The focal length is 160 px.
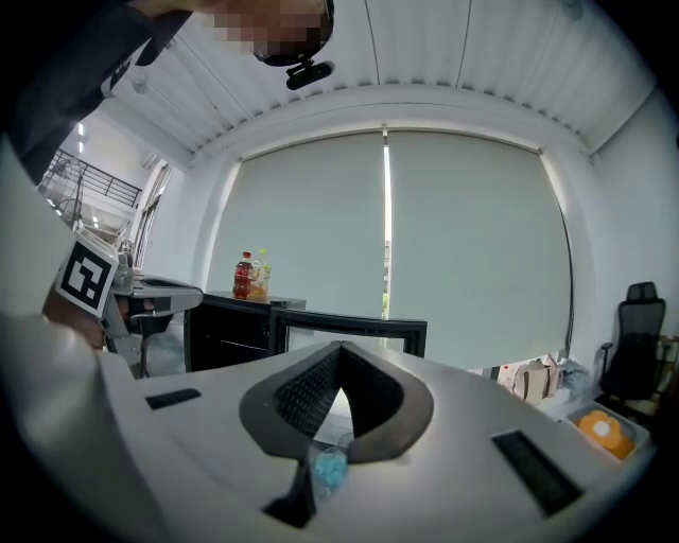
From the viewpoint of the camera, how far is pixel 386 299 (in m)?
0.996

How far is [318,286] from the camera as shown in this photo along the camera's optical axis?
1119mm

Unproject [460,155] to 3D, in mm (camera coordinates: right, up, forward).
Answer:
(1004, 929, 1014)

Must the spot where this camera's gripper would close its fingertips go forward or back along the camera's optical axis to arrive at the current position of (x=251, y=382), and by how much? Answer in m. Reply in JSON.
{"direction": "back", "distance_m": 0.052}

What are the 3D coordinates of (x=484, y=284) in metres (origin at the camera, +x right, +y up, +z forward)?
(0.935, -0.133, 0.850)

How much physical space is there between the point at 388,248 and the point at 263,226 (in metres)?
1.089

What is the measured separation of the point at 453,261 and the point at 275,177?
1.714 m

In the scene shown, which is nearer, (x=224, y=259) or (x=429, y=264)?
(x=429, y=264)

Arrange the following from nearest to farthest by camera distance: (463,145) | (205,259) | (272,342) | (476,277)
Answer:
(272,342) → (476,277) → (463,145) → (205,259)

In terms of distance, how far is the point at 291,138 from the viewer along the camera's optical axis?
1411mm

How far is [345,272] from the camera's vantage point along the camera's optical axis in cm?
109.1

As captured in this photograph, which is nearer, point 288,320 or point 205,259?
point 288,320

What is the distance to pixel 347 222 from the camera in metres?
1.148

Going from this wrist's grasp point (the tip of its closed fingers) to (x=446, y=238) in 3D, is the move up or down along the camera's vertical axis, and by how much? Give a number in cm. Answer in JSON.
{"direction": "up", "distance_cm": 23.2}

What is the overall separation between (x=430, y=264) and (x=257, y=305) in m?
0.985

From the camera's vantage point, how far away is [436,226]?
990 mm

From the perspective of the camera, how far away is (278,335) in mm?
383

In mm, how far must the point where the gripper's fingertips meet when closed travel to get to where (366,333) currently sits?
278

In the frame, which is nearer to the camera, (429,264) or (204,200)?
(429,264)

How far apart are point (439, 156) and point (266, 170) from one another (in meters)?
1.680

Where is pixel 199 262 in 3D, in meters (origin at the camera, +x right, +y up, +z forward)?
(-1.470, 0.023, 1.331)

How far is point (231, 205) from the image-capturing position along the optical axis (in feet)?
5.014

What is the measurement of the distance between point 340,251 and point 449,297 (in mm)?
791

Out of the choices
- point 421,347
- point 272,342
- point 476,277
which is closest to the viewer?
point 421,347

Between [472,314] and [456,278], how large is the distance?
0.262 meters

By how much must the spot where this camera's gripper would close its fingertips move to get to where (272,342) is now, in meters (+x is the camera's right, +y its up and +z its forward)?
(-0.177, -0.149, 0.268)

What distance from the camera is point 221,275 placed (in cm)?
138.8
